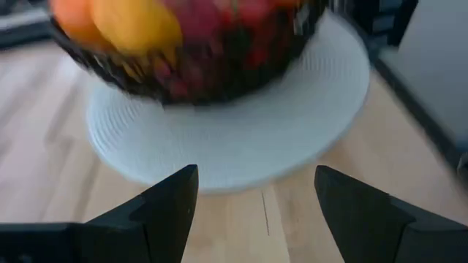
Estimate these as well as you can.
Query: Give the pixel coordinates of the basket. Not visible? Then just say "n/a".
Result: x=197, y=66
